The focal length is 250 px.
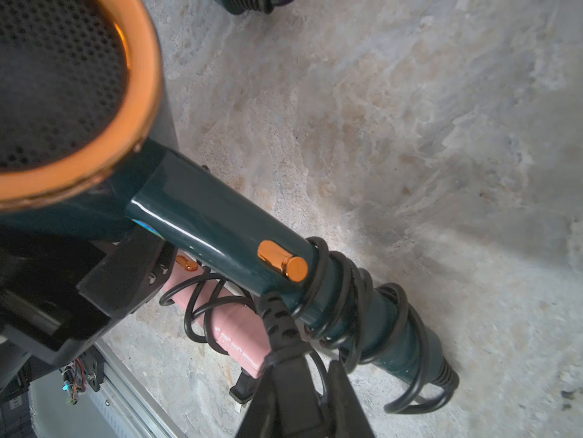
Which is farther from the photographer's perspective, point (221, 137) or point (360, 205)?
point (221, 137)

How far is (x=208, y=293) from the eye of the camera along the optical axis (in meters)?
0.180

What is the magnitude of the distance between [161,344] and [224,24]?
337 mm

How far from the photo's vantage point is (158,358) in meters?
0.327

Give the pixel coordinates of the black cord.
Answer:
[344,299]

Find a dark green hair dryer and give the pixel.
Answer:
(205, 216)

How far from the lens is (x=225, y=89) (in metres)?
0.217

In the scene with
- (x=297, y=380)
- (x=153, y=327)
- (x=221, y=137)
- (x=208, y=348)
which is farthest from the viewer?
(x=153, y=327)

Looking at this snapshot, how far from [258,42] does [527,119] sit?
17.9cm

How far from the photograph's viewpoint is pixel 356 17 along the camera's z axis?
156mm

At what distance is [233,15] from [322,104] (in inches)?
4.19

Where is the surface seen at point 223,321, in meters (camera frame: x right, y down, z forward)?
(-0.048, 0.068, 0.174)

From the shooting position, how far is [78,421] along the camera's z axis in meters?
0.516

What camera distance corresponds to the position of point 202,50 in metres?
0.227

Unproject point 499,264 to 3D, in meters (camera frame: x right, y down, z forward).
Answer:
(0.114, 0.023, 0.128)

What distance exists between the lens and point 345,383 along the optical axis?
0.066 metres

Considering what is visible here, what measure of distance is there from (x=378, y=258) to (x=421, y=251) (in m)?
0.027

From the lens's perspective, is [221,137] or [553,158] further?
[221,137]

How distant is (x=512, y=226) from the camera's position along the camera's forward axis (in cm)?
12.4
